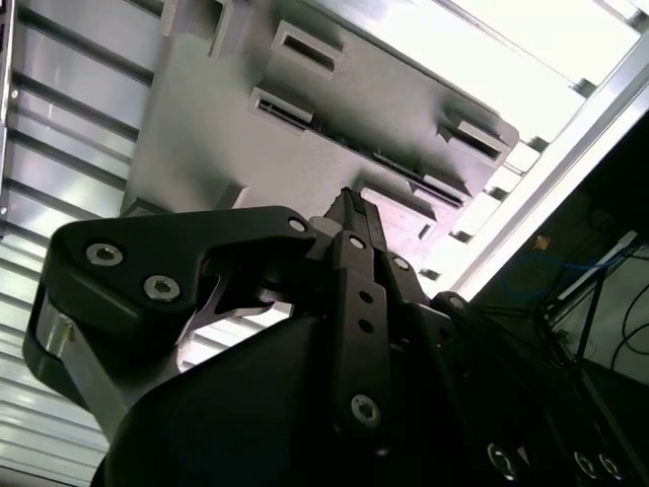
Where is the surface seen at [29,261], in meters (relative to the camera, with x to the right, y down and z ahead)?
(-0.239, 0.017, 0.324)

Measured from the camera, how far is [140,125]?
0.855 ft

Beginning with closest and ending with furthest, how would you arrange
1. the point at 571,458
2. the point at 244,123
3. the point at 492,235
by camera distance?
the point at 571,458
the point at 244,123
the point at 492,235

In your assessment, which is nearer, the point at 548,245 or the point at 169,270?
the point at 169,270

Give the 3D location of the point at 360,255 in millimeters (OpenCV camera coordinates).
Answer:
(11, 4, 120)

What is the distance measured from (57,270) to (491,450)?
83 millimetres

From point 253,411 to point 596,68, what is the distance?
270 mm

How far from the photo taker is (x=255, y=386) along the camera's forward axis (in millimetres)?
69

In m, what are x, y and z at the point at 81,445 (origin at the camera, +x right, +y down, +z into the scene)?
(-0.280, 0.239, 0.460)

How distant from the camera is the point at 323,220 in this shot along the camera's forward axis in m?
0.144

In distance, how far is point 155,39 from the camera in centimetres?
23.3

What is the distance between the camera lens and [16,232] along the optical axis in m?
0.309

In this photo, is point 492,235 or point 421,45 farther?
point 492,235

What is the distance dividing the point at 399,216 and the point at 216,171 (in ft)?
0.413

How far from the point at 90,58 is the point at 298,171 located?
14.2cm

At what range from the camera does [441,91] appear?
0.778 ft

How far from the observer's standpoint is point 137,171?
0.895ft

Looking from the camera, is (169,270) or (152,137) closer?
(169,270)

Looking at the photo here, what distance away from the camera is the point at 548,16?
21.8 cm

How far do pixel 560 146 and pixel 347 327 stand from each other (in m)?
0.240

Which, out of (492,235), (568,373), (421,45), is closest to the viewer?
(421,45)

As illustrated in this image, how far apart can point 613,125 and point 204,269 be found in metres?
0.270

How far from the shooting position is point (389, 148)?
25.6 centimetres
